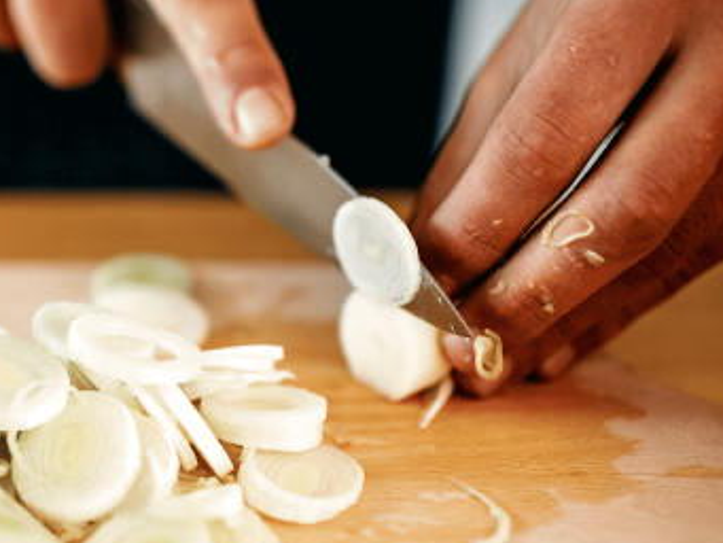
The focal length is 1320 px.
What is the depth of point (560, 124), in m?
0.31
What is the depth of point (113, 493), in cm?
28.9
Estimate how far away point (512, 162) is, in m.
0.31
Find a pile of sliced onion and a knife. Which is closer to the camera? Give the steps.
Pile of sliced onion: at (34, 484), depth: about 29.1 cm
Knife: at (247, 170), depth: about 40.1 cm
Depths: 29.1 < 40.1
Closer: pile of sliced onion
